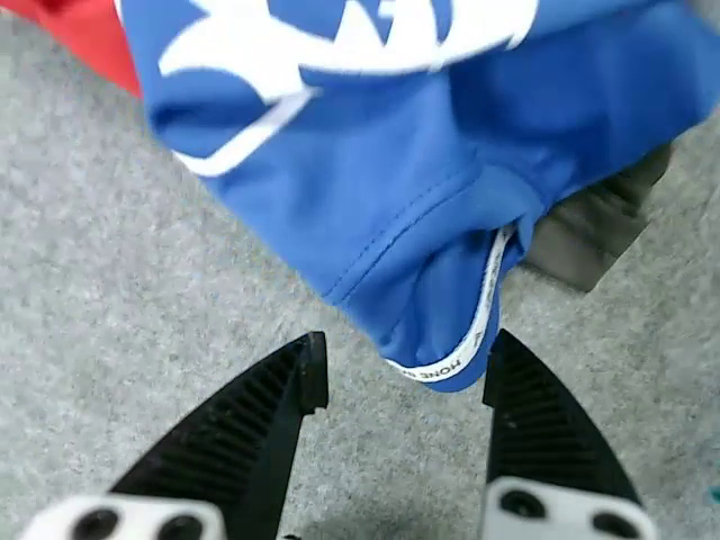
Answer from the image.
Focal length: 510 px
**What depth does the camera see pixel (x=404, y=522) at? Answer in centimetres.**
27.8 cm

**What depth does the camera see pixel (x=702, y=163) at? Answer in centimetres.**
21.9 cm

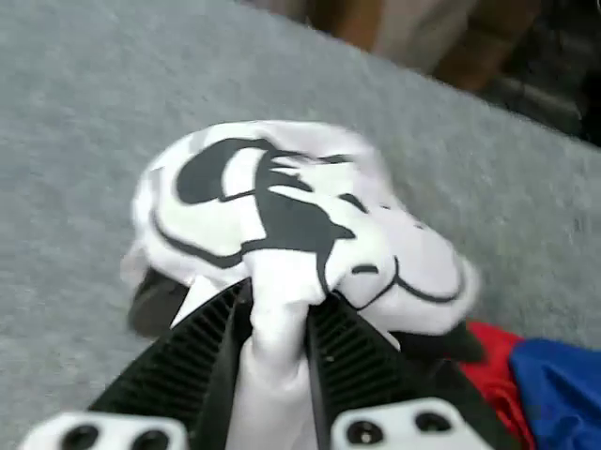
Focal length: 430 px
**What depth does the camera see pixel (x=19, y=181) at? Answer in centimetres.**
35.5 cm

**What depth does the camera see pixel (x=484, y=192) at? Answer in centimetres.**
33.2 cm

